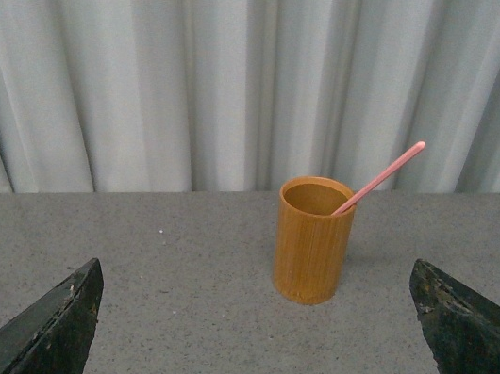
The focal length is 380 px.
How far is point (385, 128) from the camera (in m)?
0.606
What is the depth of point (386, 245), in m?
0.529
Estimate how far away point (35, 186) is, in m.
0.648
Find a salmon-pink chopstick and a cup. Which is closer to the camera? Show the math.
Salmon-pink chopstick: pixel (420, 146), depth ≈ 32.6 cm
Cup: pixel (310, 236), depth ≈ 38.7 cm
Compare the depths: 32.6 < 38.7
Answer: salmon-pink chopstick
